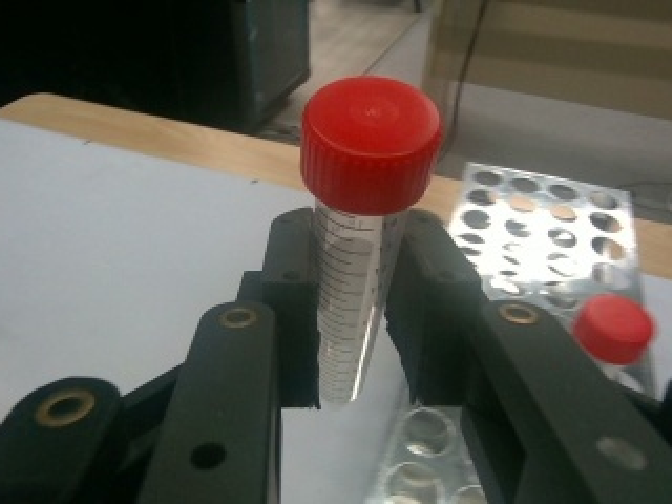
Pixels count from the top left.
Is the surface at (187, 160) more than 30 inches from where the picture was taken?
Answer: No.
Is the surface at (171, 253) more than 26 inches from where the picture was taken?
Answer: No.
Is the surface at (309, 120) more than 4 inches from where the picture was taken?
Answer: No.
